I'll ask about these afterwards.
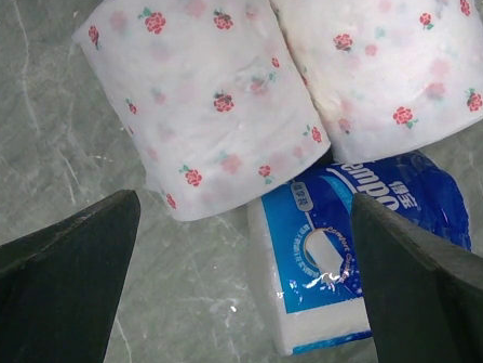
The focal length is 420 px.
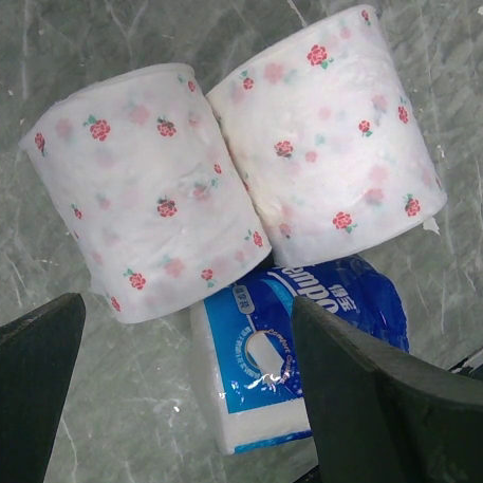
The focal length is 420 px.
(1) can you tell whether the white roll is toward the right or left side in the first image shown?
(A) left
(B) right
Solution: (B)
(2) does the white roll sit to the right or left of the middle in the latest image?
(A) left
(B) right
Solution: (B)
